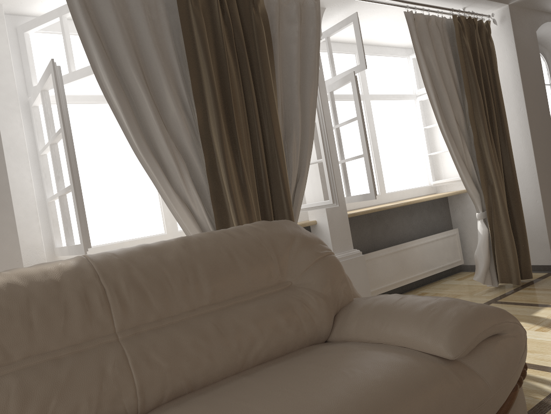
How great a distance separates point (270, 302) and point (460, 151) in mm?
2724

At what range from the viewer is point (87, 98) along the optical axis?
116 inches

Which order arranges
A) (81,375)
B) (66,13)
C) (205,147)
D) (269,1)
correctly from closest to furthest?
(81,375)
(205,147)
(66,13)
(269,1)

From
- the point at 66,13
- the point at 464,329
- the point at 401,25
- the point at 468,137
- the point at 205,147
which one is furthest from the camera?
the point at 401,25

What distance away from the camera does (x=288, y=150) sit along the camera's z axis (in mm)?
2763

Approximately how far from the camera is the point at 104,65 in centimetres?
217

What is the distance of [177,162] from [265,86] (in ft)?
2.16

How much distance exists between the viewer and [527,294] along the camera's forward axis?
352 cm

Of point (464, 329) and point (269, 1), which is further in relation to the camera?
point (269, 1)

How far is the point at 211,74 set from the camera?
2369mm

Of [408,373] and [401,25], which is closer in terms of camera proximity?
[408,373]

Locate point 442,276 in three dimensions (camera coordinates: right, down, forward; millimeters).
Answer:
(1606, 667, 4600)

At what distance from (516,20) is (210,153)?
3.23m

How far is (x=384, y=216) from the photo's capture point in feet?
13.9

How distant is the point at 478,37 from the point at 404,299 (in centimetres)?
315

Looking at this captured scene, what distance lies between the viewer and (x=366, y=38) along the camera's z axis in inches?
169

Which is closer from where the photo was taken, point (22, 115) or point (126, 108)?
point (126, 108)

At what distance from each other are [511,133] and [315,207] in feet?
6.93

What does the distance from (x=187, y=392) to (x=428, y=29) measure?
3237 mm

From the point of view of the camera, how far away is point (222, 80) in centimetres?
247

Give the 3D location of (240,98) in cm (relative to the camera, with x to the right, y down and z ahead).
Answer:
(-19, -58, 256)

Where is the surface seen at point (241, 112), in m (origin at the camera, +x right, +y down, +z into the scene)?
(-0.18, -0.50, 2.55)

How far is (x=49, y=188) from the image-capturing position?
2.74m
